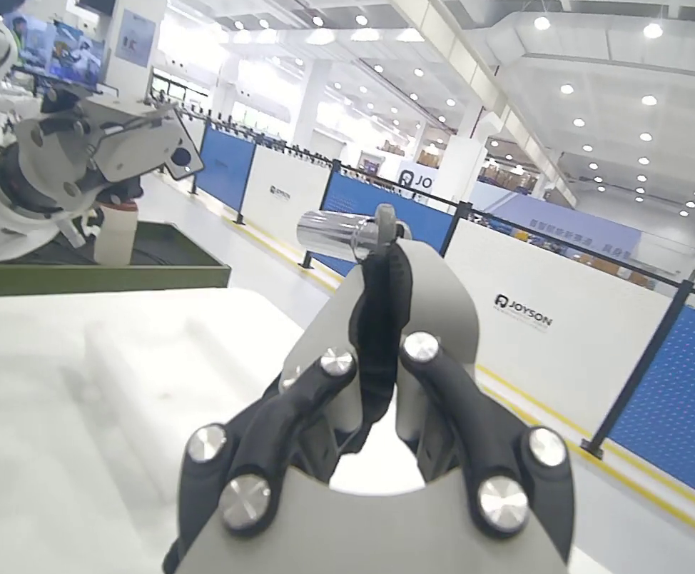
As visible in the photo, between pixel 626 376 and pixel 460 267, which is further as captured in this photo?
pixel 460 267

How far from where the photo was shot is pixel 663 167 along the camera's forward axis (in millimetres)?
6164

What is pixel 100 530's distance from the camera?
0.937ft

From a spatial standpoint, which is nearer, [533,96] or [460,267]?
[460,267]

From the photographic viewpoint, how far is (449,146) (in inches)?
303.01

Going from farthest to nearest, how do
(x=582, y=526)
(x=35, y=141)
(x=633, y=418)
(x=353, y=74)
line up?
(x=353, y=74)
(x=633, y=418)
(x=582, y=526)
(x=35, y=141)

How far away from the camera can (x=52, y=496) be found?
0.296 metres

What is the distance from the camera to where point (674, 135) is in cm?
546.9

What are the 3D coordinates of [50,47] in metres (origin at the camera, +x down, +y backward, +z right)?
(-3.225, -4.463, -4.044)

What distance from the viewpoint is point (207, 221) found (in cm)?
410.6

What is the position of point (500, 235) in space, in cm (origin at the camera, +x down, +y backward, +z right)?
(-37.5, -239.8, 111.9)

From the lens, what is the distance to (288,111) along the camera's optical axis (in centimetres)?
817.3

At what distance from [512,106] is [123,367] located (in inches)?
356.90

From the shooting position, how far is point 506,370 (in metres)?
2.425

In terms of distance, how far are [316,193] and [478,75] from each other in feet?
19.563

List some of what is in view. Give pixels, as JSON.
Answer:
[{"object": "cylinder", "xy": [333, 228]}]

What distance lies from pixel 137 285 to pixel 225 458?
0.790 m

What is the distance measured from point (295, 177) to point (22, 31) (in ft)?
14.329
